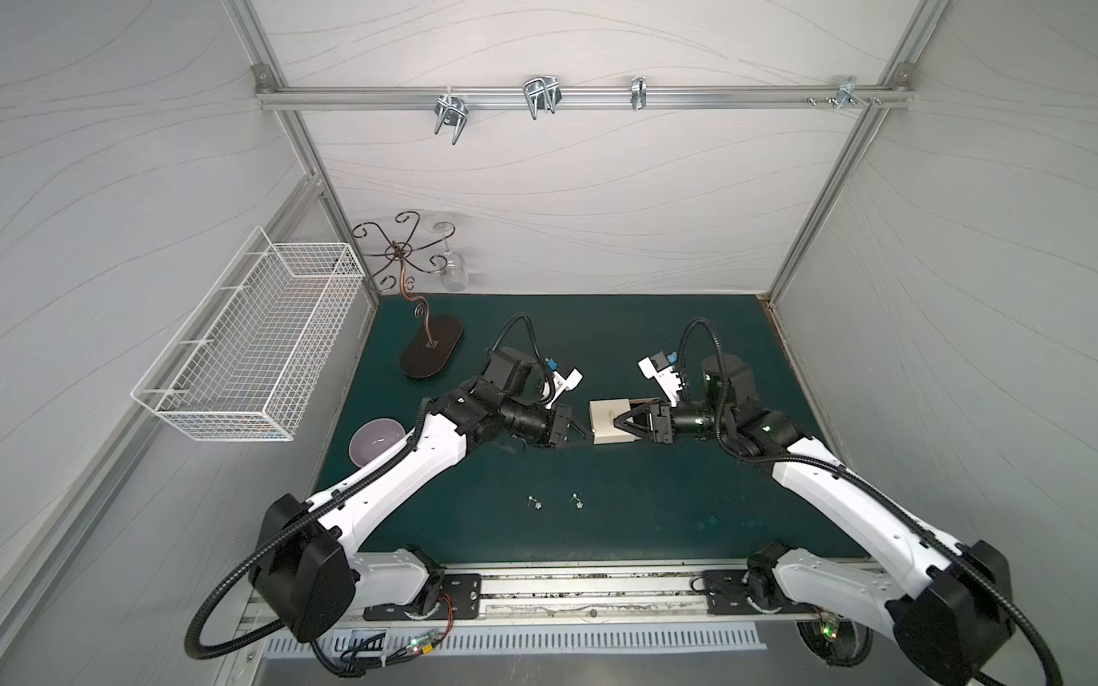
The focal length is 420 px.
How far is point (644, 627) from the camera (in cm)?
72.3
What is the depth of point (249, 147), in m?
0.771
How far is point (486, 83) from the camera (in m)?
0.805
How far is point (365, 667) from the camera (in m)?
0.678
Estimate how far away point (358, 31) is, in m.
0.769
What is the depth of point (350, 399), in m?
1.036
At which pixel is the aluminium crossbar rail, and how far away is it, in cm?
(266, 97), 78.3 cm
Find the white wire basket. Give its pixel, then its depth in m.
(244, 366), 0.692 m
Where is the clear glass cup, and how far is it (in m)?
(453, 275), 1.017 m
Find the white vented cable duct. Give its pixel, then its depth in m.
(478, 640), 0.710 m
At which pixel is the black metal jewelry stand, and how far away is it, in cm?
(421, 360), 107.3 cm
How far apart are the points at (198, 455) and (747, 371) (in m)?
0.832
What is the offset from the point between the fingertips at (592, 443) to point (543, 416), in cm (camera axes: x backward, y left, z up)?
5.0, 8.2, 5.6
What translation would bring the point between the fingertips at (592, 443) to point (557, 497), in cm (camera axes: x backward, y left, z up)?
-14.9, 6.0, -14.8
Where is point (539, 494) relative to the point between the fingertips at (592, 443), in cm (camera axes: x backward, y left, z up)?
-15.0, 9.8, -14.3
